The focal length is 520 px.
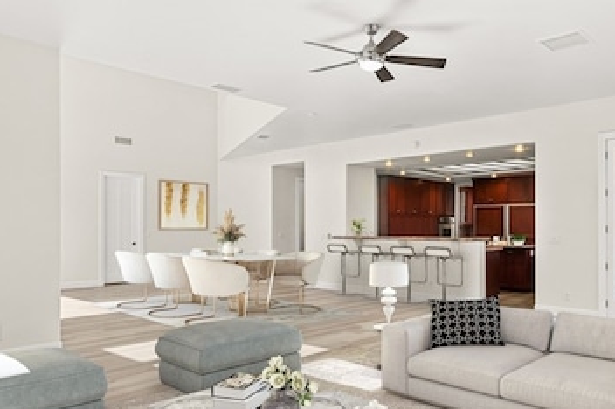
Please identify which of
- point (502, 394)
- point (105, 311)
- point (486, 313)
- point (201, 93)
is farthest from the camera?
point (201, 93)

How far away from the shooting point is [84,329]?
20.7 ft

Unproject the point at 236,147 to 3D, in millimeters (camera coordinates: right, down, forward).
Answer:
(-1411, -1165, 11174)

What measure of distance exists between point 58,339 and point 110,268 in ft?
19.2

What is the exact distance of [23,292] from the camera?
5.02 meters

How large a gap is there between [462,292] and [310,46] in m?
4.83

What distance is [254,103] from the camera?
10.6 m

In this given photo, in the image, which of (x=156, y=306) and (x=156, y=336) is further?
(x=156, y=306)

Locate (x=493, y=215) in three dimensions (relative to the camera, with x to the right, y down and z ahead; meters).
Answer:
(4.51, 0.28, 11.96)

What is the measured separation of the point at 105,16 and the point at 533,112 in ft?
17.4

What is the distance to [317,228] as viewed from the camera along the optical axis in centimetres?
1024

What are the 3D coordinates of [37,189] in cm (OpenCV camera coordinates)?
(-244, -12, 513)

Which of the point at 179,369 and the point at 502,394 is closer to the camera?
the point at 502,394

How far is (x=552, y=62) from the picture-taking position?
4.87m

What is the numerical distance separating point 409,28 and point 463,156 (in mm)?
4529

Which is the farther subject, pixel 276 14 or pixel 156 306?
pixel 156 306

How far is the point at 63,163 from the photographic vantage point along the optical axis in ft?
33.8

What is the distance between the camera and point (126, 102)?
11037 mm

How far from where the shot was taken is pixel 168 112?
1158cm

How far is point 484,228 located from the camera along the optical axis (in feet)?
40.0

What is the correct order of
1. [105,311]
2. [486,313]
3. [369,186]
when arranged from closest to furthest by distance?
[486,313] → [105,311] → [369,186]

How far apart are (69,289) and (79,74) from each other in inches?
159

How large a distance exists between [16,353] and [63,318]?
391 cm
